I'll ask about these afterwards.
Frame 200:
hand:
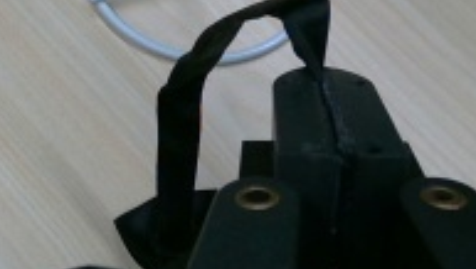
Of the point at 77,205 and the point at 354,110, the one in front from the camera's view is the point at 354,110.
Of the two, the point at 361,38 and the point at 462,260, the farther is the point at 361,38.
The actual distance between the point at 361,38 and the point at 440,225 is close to 0.243 m.
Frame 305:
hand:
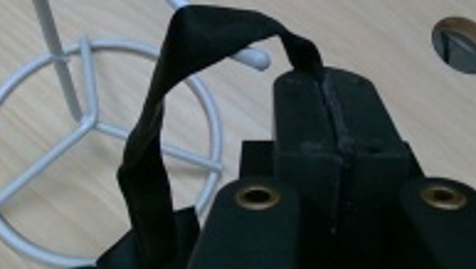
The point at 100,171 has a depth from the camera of 0.306 m.
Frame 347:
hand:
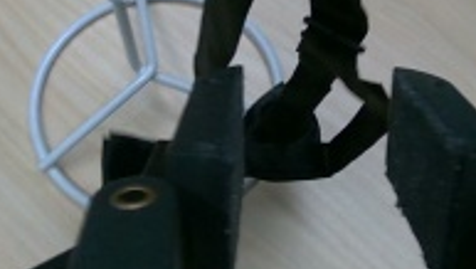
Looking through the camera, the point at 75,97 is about 0.295 m away.
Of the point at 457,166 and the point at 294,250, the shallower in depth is the point at 457,166.
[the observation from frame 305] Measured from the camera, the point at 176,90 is 0.330 m away.
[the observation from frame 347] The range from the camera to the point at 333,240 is 0.271 m.
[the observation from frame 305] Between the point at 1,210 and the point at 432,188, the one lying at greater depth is the point at 1,210.
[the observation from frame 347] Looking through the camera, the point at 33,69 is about 0.301 m away.
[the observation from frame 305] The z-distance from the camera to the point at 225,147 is 0.318 m.
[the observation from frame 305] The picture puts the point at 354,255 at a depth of 0.085 m.
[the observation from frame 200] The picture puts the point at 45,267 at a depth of 0.244 m.
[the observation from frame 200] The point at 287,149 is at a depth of 0.084 m.
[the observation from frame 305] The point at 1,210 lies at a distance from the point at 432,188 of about 0.267 m.
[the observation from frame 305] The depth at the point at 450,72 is 0.354 m.
